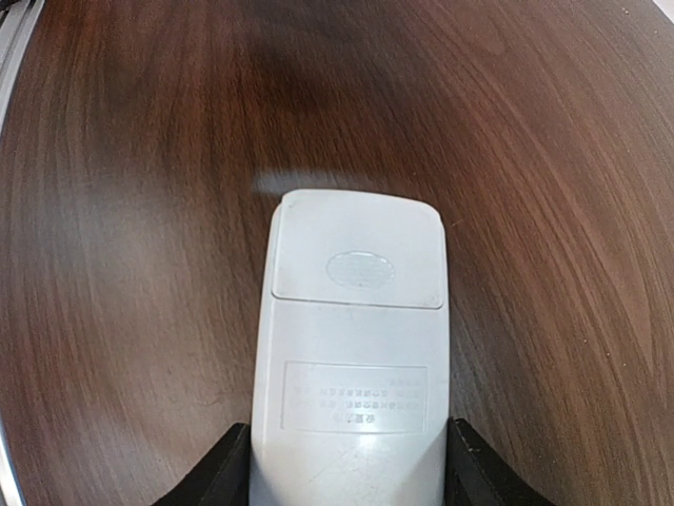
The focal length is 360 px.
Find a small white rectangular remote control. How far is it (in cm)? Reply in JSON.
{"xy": [352, 394], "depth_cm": 8.5}
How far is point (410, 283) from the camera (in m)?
0.10
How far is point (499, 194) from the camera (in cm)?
13.3
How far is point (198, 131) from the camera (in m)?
0.13
